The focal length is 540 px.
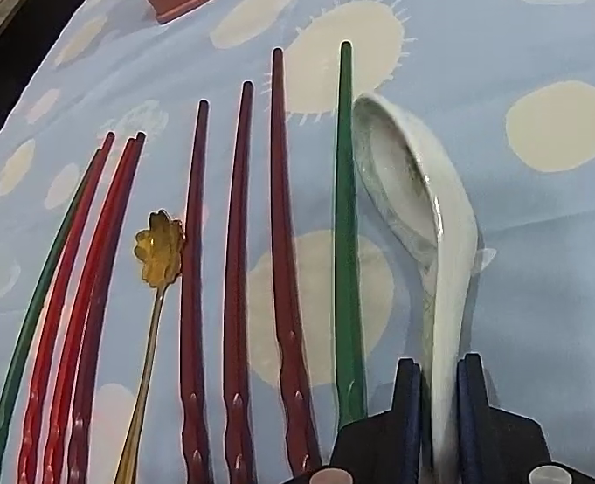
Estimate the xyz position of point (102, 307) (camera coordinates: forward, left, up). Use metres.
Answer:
(0.212, 0.081, -0.026)

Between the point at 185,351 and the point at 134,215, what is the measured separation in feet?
0.269

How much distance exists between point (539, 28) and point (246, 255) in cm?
12.8

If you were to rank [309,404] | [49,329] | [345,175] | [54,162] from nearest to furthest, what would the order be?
[309,404], [345,175], [49,329], [54,162]

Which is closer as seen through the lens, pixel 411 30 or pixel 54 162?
pixel 411 30

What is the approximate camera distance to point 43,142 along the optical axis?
340mm

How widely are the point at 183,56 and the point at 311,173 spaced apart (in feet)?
0.483

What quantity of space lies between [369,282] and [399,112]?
5.1cm

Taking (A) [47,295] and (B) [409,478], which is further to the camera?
(A) [47,295]

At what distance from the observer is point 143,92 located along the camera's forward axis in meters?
0.289

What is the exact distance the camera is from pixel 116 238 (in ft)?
0.752

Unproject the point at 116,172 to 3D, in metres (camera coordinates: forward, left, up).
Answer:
(0.254, 0.090, 0.033)

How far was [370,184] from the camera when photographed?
16.4cm

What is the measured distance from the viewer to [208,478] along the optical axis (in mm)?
146

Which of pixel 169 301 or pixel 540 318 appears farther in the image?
pixel 169 301

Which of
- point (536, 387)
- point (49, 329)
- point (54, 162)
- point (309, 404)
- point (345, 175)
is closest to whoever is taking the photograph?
point (536, 387)

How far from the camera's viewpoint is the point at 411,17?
0.201 m

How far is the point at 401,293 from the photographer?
0.143 m

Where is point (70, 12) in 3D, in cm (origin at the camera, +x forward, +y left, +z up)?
(65.1, 32.9, 30.2)

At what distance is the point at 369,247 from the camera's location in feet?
0.514

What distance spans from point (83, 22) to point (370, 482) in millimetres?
499

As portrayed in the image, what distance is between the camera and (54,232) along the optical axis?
266mm

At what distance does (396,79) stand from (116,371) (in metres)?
0.147
